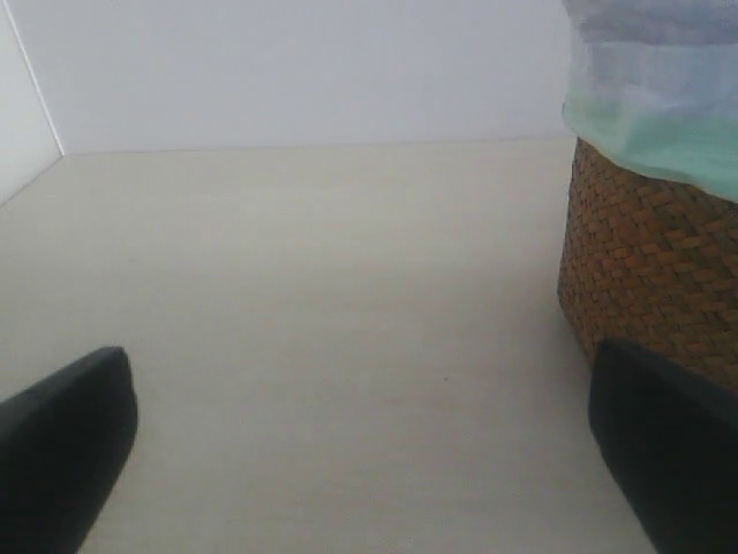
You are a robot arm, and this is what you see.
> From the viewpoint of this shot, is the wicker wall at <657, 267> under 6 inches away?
No.
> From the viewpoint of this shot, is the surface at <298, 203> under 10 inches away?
No.
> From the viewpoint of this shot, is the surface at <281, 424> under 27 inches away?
Yes.
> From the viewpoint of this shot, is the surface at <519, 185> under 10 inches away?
No.
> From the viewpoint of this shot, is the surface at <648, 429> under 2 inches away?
No.
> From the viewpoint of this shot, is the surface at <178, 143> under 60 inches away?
Yes.
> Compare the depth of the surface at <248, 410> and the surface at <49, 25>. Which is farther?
The surface at <49, 25>.
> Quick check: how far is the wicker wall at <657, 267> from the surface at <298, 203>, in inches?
Around 14.8 inches.
